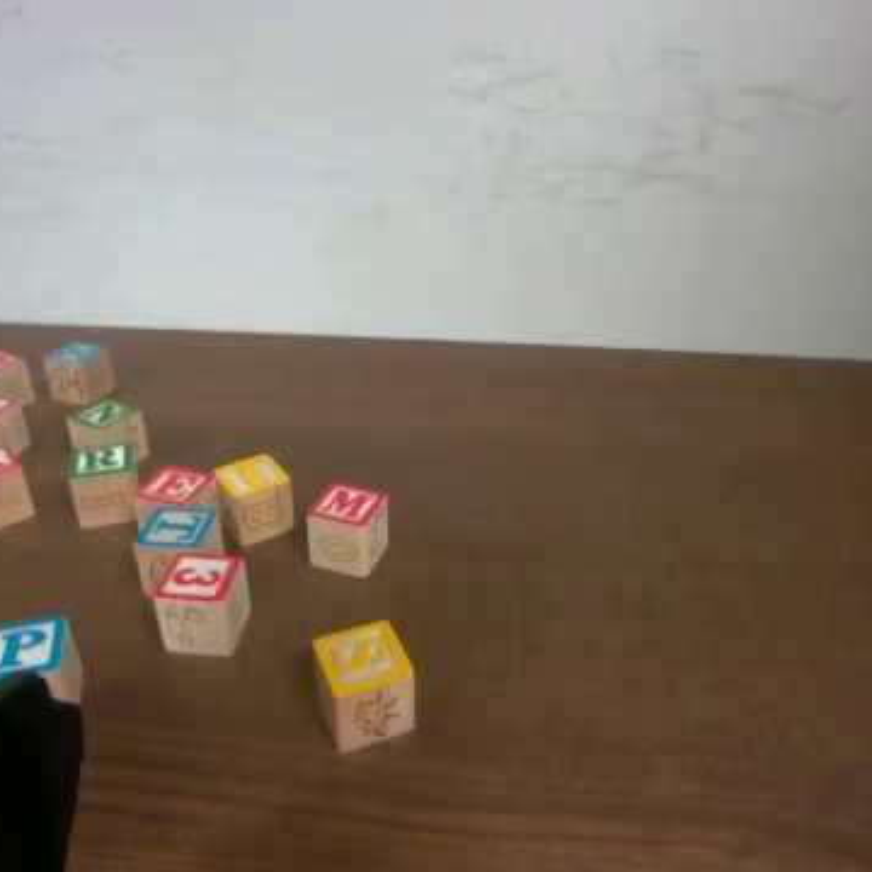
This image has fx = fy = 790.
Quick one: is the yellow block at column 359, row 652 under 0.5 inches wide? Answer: No
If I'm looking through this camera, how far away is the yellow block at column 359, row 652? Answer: 29.5 centimetres
